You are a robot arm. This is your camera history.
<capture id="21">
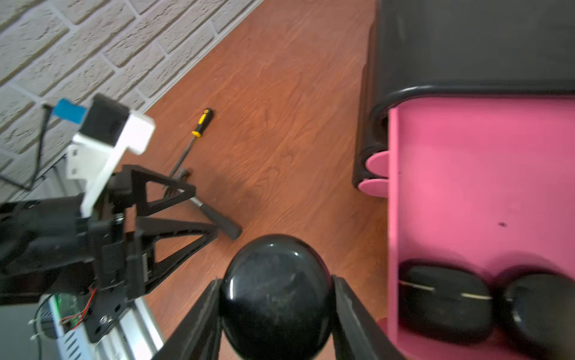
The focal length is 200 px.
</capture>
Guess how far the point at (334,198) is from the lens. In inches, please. 12
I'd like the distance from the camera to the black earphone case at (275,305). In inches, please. 3
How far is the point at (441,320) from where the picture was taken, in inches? 5
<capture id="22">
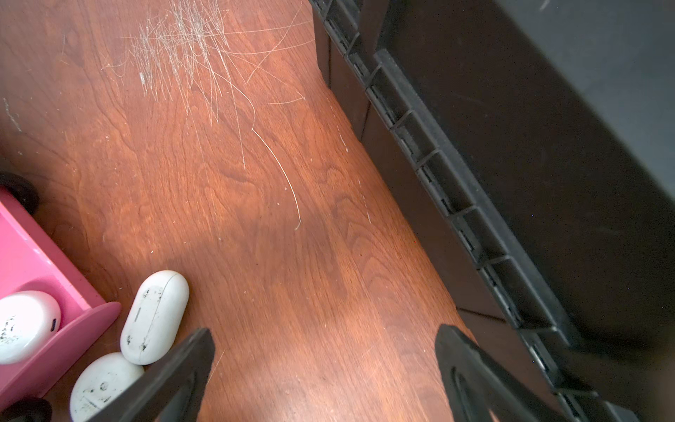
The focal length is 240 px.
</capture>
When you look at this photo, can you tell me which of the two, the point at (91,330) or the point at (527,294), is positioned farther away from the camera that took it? point at (91,330)
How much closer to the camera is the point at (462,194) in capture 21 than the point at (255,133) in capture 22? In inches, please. 4
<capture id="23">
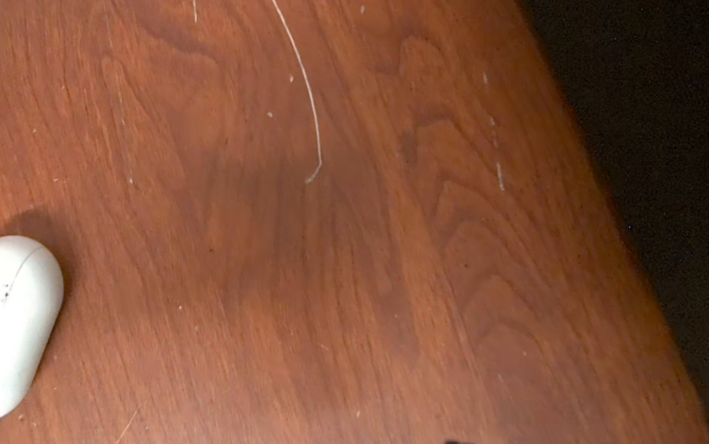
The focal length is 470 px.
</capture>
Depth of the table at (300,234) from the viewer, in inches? 7
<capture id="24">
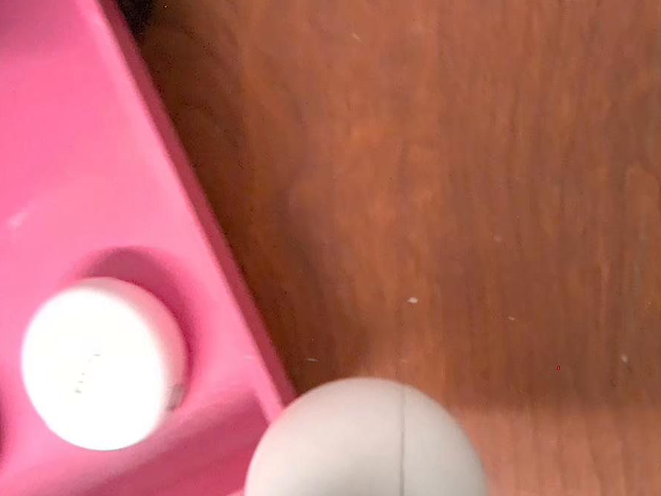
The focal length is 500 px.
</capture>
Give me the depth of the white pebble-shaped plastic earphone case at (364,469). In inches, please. 3
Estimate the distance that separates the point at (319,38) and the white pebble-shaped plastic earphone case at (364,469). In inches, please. 5
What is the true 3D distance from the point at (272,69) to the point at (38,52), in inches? 3
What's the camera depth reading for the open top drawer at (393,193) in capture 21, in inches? 5
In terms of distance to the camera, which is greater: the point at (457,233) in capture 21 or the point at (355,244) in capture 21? point at (355,244) in capture 21
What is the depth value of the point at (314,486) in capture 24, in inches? 3
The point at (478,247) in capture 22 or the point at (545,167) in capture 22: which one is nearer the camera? point at (545,167) in capture 22
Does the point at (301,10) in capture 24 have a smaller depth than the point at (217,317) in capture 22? yes
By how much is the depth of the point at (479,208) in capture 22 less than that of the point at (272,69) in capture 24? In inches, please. 2
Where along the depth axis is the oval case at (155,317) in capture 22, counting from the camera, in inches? 7
